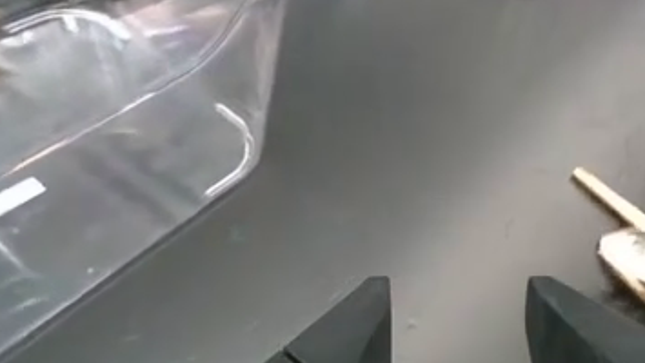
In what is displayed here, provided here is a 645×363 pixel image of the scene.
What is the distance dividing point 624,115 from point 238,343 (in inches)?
9.74

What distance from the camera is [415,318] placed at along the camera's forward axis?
23.0 cm

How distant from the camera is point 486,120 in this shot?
307mm

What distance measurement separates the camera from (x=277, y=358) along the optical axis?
0.07 meters

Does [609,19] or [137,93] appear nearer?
[137,93]

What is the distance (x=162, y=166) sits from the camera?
267 mm

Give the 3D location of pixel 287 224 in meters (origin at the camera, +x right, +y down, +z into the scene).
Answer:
(-0.014, 0.018, 0.256)

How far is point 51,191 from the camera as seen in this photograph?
0.832ft

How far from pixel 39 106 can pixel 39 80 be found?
1.6 cm

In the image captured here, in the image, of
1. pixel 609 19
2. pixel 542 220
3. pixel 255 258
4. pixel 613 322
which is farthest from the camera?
pixel 609 19

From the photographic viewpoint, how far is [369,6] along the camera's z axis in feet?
1.19

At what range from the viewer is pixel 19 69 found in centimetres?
29.4

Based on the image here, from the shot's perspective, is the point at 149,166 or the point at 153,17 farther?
the point at 153,17

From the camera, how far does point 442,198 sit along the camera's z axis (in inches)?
10.65

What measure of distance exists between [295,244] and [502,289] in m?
0.09

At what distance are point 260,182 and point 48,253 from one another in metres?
0.09

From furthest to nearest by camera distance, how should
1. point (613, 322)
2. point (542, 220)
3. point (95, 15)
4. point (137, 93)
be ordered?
1. point (95, 15)
2. point (137, 93)
3. point (542, 220)
4. point (613, 322)

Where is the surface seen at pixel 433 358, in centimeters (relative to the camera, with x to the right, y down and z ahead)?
(4.3, 6.8, 22.0)

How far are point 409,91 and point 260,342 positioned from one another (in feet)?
0.53

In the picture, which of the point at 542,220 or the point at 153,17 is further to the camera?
the point at 153,17

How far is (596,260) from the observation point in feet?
0.83

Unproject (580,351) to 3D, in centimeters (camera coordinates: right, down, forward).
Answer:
(3.5, 2.3, 7.5)

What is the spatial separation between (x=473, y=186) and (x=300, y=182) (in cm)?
8.2
